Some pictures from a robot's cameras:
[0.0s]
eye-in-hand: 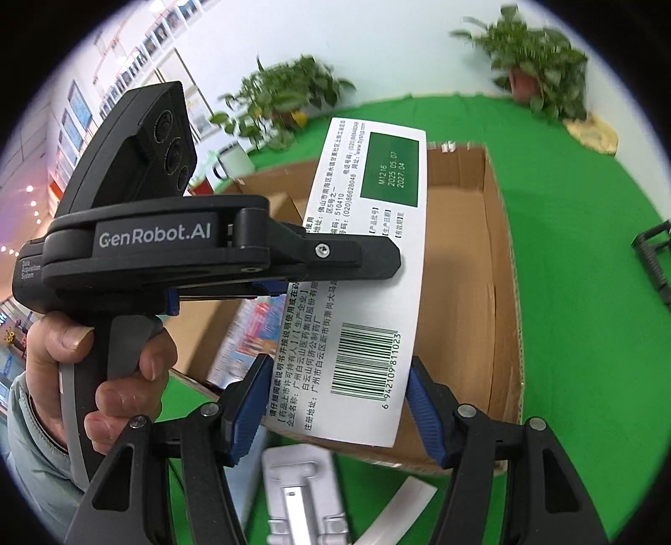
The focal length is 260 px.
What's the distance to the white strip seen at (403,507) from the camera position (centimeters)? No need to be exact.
13 cm
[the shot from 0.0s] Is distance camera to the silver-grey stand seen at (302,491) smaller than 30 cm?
yes
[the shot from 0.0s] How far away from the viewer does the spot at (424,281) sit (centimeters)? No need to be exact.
25 cm
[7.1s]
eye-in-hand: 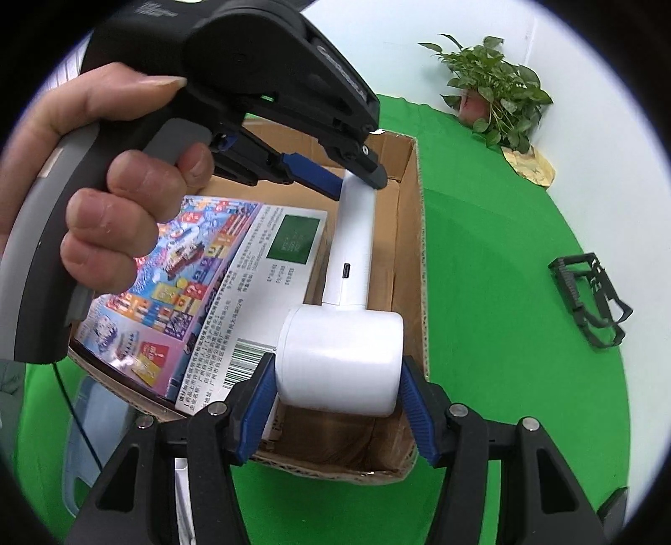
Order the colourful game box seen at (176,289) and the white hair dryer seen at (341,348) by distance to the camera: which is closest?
the white hair dryer
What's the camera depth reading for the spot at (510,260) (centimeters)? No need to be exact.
28 cm
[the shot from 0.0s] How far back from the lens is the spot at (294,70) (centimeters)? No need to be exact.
67 cm
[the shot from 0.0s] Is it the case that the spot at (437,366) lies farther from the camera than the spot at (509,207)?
no
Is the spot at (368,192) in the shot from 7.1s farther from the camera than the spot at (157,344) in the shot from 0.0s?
yes
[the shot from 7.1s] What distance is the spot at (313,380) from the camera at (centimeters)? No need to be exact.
11 cm
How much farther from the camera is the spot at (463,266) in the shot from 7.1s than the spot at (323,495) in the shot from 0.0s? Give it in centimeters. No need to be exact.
12 cm
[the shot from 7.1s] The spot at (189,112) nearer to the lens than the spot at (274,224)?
yes
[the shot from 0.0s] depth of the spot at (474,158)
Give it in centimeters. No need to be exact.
28 cm
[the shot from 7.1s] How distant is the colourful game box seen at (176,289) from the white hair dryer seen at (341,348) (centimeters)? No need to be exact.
13 cm
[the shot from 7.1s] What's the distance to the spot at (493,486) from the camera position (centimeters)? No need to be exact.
13 cm
